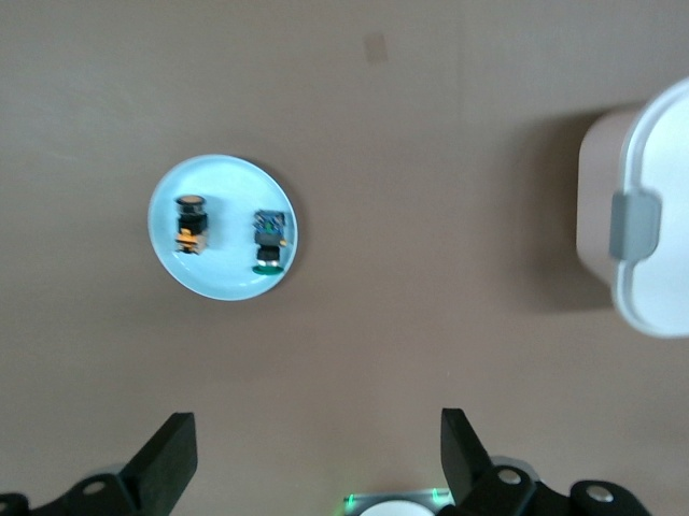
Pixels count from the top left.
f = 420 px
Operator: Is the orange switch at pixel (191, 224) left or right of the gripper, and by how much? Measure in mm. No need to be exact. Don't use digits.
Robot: left: one hundred seventy-nine millimetres
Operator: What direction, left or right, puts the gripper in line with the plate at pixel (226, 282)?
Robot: left
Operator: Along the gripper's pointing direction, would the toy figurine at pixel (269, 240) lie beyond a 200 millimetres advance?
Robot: yes
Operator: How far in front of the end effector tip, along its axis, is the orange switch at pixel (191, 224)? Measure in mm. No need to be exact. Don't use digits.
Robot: three hundred forty-three millimetres
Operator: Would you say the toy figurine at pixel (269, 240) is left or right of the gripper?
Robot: left
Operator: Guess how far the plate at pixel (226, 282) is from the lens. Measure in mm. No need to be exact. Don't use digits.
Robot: five hundred fifty-seven millimetres
